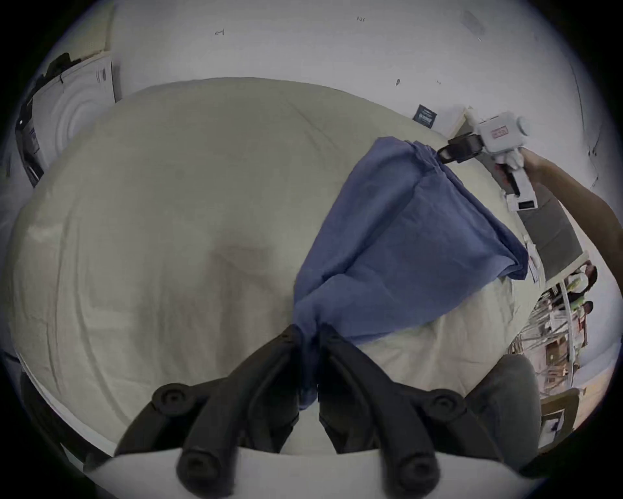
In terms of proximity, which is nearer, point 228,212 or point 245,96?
point 228,212

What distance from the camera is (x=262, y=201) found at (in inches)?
6.69

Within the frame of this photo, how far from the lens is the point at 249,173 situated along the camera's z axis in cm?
18.6

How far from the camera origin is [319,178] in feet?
0.688

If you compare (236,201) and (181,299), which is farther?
(236,201)

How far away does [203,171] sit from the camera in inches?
6.80

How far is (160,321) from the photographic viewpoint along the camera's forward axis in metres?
0.096

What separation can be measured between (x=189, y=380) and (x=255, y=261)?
0.101m

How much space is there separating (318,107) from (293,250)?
0.450m

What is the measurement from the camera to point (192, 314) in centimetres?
10.6

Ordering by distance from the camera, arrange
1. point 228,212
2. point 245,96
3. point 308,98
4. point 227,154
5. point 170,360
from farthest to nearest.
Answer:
1. point 308,98
2. point 245,96
3. point 227,154
4. point 228,212
5. point 170,360

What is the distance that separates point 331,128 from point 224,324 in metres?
0.370

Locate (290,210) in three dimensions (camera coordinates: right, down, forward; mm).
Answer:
(-20, -39, 173)

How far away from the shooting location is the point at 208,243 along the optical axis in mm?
135

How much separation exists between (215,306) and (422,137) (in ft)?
2.709

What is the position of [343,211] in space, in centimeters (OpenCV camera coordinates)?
(3.3, -4.0, 18.7)

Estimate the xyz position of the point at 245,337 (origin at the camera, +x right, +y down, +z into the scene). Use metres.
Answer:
(-0.044, 0.058, 0.110)

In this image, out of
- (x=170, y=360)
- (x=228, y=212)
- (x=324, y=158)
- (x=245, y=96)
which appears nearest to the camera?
(x=170, y=360)

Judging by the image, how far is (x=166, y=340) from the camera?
91 millimetres

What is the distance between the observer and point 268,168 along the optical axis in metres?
0.197

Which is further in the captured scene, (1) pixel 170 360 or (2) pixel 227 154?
(2) pixel 227 154

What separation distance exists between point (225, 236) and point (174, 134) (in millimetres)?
232

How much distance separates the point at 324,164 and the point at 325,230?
0.113 metres
